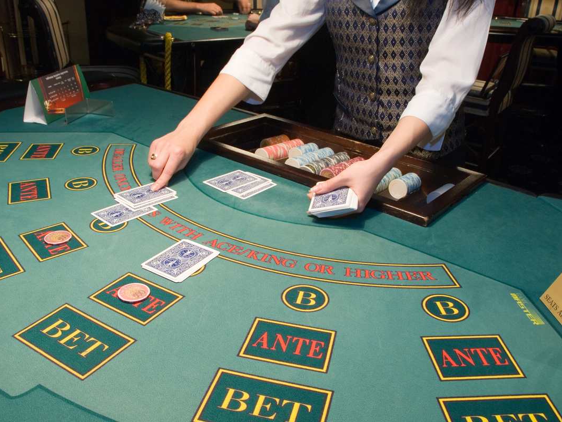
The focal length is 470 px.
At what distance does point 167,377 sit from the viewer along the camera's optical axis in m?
0.70

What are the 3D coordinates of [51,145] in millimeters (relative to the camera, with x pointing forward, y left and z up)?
(1540, 767, 219)

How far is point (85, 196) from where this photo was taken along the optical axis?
1.22 metres

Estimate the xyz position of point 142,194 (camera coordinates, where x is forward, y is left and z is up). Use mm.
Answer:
(1241, 370, 44)

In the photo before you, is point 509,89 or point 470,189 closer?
point 470,189

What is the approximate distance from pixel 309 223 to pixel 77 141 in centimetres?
92

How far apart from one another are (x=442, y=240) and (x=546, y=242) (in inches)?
9.5

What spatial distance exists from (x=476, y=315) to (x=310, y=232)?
0.40 metres

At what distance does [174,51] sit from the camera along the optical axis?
3064 mm

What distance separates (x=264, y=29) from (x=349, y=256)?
2.90 feet

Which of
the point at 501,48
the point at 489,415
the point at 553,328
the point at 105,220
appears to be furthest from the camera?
the point at 501,48

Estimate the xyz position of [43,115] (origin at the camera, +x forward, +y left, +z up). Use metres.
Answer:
(1.73, 0.89, 0.36)

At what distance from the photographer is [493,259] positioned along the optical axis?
1044mm

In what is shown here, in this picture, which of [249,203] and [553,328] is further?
[249,203]

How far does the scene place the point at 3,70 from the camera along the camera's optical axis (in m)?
5.25

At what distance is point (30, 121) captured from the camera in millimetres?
1724

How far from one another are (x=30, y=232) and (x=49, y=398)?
0.52m

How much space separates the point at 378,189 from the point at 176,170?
0.59 meters

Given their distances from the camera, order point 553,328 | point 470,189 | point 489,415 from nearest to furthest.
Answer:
point 489,415, point 553,328, point 470,189

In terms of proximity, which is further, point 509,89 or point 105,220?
point 509,89

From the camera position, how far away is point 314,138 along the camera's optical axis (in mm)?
1676

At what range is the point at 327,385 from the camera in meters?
0.71

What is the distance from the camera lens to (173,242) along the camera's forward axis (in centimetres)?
104
